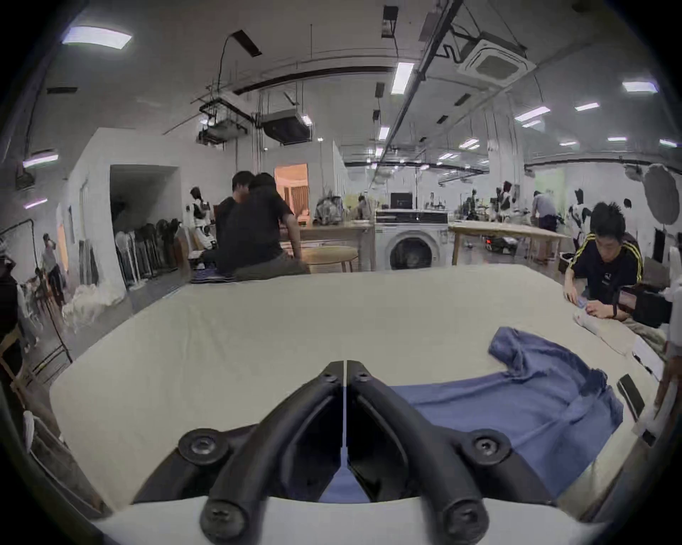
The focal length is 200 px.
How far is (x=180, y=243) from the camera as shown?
3667mm

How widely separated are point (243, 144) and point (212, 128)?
1.258 metres

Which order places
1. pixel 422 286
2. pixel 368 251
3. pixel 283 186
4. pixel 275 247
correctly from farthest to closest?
pixel 283 186 → pixel 368 251 → pixel 275 247 → pixel 422 286

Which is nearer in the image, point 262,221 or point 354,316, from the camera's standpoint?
point 354,316

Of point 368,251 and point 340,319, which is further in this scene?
point 368,251

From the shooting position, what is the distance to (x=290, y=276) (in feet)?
3.476

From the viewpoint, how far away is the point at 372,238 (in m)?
1.580

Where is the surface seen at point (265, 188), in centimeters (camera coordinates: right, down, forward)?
(-47.2, -53.0, 113.6)

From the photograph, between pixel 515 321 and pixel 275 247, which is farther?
pixel 275 247

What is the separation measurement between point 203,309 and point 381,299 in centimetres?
66.7

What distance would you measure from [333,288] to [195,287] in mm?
689

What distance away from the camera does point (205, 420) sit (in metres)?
0.243

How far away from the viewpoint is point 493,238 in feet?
11.341

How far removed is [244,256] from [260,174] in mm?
675

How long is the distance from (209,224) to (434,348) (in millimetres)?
4087

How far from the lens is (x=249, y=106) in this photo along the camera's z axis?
10.500 ft

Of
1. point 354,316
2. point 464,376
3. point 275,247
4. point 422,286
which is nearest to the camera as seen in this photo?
point 464,376

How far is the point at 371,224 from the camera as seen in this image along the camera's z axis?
154.2 centimetres

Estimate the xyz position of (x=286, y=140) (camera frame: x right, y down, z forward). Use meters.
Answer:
(-1.666, -4.046, 5.162)

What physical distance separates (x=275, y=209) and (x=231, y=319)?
761mm

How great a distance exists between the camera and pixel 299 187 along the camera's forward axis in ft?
20.691

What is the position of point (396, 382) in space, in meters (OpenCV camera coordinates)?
(0.110, 0.218, 0.356)

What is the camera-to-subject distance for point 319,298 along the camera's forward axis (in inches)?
29.57
